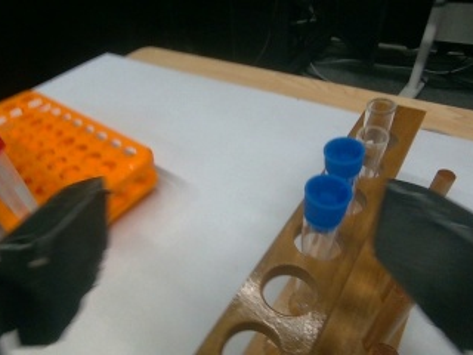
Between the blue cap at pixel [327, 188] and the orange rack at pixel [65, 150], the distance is 9.9 inches.
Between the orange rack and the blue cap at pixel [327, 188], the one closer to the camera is the blue cap.
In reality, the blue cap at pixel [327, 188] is 0.6 inches wide.
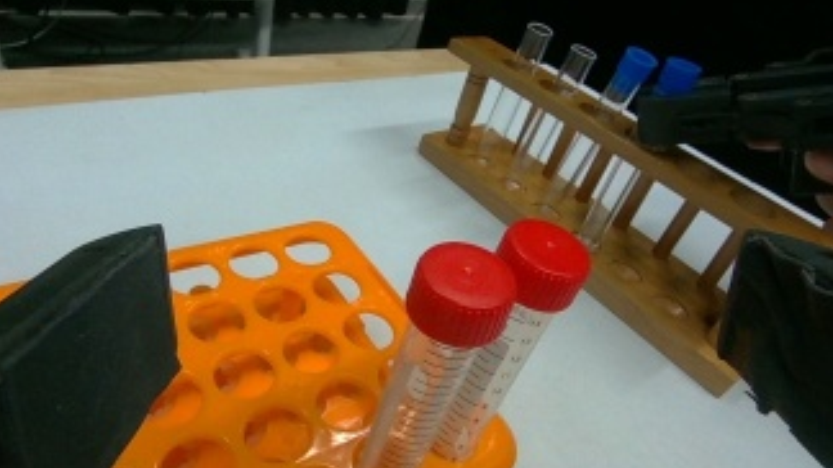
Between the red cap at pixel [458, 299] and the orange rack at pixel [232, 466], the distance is 3.3 inches.
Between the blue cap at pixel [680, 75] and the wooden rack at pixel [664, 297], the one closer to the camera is the blue cap.
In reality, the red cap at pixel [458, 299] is 0.8 inches wide.
